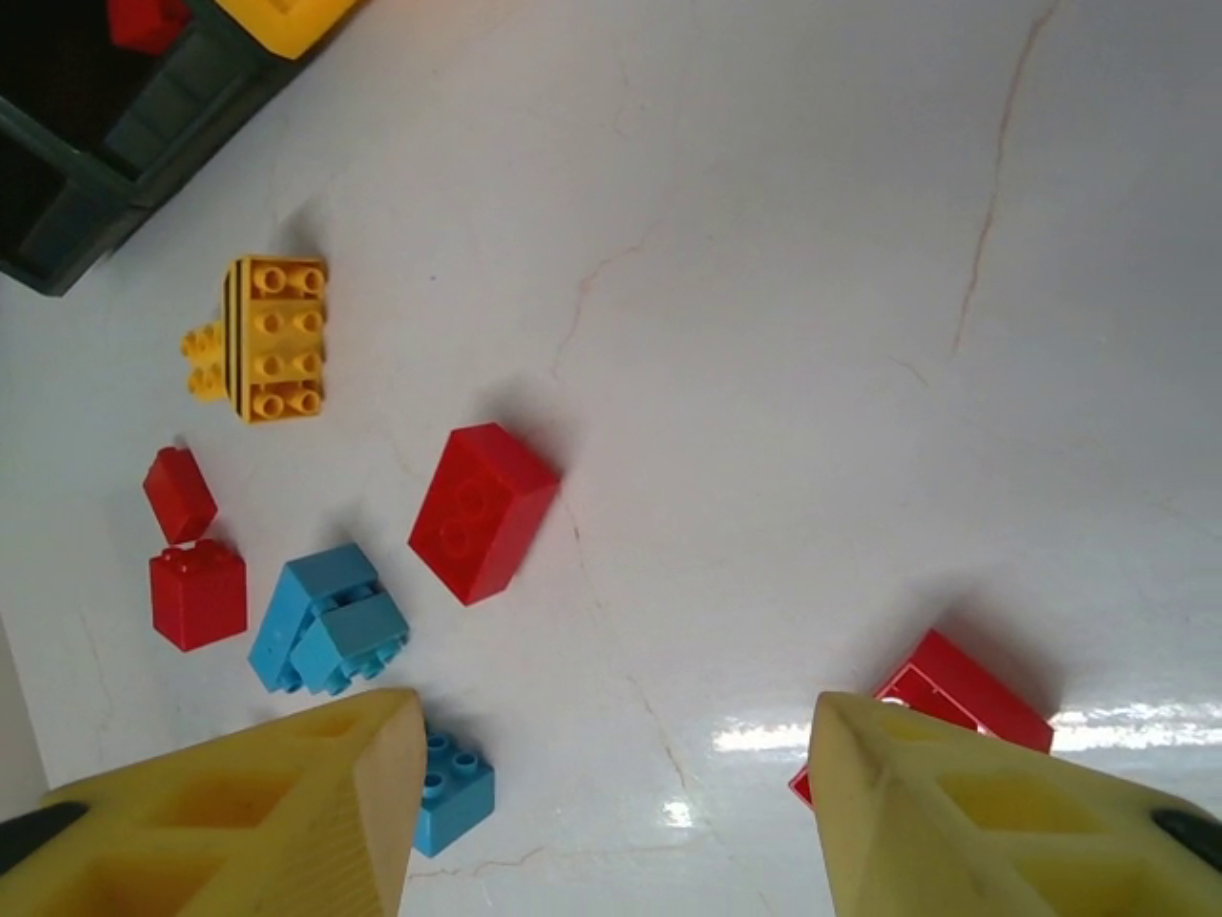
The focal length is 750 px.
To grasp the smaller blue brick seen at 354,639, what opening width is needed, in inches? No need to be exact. Roughly 1 in.
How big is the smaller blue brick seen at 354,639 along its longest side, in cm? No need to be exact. I'd put the smaller blue brick seen at 354,639 at 4 cm.
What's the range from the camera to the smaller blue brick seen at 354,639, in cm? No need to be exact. 28 cm, roughly.
